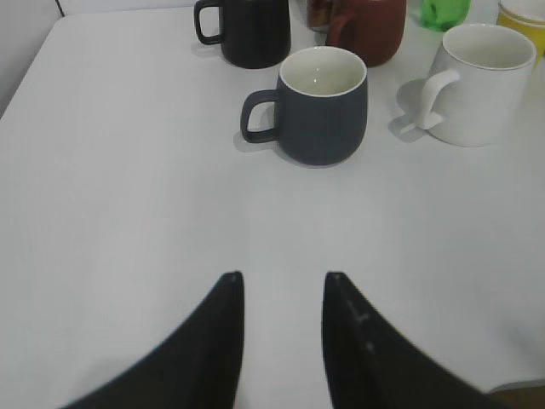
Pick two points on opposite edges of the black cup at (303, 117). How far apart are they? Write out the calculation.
True size ~ 11.2 cm
Endpoints: (288, 156), (332, 46)
Apparent size = sqrt((332 - 288)**2 + (156 - 46)**2) = 118 px
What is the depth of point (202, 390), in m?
0.07
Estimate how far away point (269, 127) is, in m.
0.44
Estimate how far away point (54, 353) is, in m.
0.29
